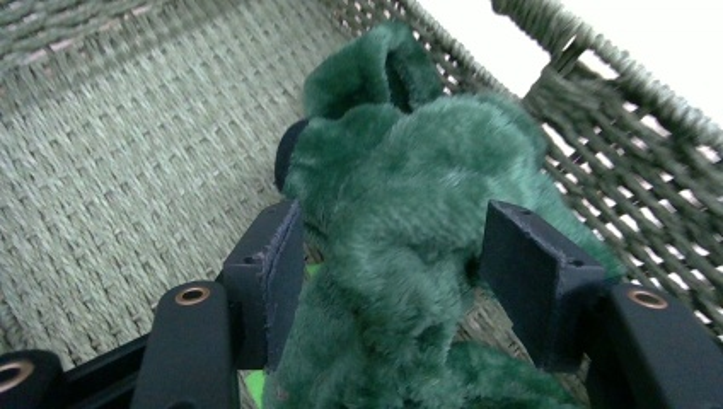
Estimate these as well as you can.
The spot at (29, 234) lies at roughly 8 in from the camera.
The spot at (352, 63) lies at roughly 7 in from the camera.
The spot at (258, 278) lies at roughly 3 in from the camera.
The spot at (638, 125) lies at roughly 5 in from the camera.
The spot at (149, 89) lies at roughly 10 in from the camera.
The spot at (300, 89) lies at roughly 10 in from the camera.
